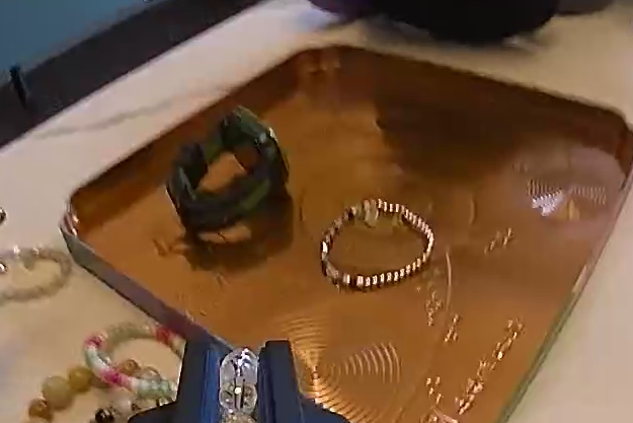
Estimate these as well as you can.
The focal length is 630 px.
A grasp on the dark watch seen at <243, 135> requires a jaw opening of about 0.062 m.
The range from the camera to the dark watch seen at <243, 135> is 0.331 m.
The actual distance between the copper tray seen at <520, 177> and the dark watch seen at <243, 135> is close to 0.153 m.
